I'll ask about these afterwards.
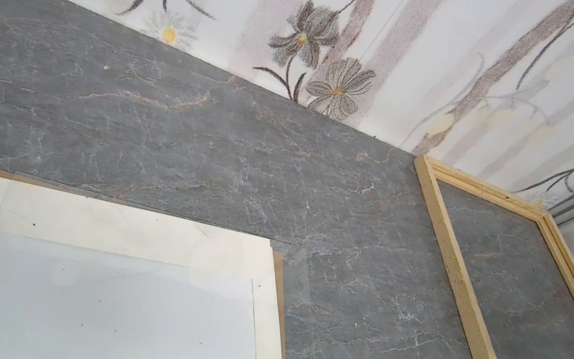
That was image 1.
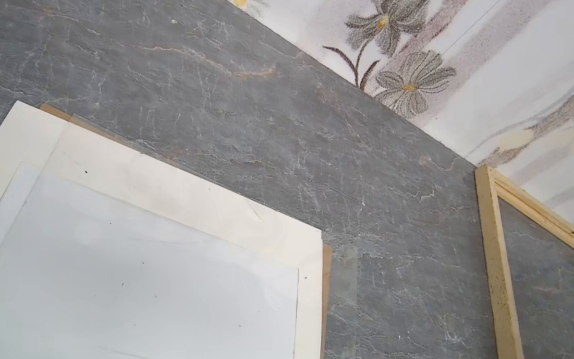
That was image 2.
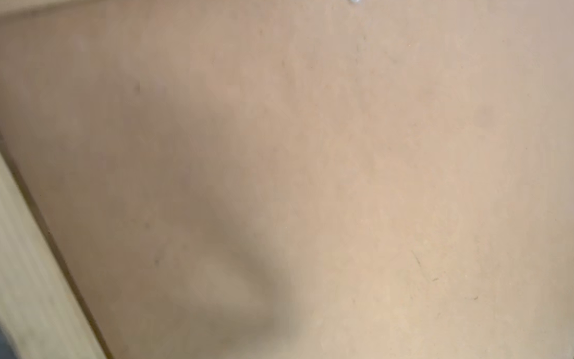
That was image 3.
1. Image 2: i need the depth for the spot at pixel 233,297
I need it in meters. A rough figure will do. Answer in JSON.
{"result_m": 0.29}
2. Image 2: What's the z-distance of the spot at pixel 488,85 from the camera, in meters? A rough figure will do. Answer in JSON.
{"result_m": 0.61}
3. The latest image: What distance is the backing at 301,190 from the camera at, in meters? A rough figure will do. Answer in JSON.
{"result_m": 0.13}
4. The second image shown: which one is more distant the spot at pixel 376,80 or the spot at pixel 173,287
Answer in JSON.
{"result": "spot at pixel 376,80"}
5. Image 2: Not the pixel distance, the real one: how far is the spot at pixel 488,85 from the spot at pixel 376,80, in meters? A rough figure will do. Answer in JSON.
{"result_m": 0.16}
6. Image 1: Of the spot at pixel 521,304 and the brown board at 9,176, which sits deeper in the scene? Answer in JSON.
{"result": "spot at pixel 521,304"}
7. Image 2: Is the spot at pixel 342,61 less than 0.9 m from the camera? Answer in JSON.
{"result": true}
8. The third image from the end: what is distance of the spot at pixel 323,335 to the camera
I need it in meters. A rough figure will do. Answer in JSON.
{"result_m": 0.36}
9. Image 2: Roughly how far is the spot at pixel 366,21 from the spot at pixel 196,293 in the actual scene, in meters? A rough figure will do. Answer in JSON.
{"result_m": 0.44}
